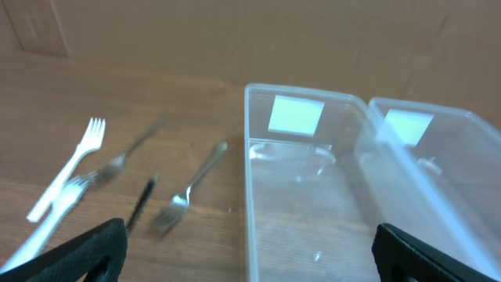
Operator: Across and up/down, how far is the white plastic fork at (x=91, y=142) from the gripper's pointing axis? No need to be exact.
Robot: left: 24 cm, down: 10 cm
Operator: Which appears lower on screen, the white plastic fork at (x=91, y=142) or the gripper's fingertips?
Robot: the gripper's fingertips
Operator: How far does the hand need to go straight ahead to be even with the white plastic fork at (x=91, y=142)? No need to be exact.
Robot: approximately 27 cm
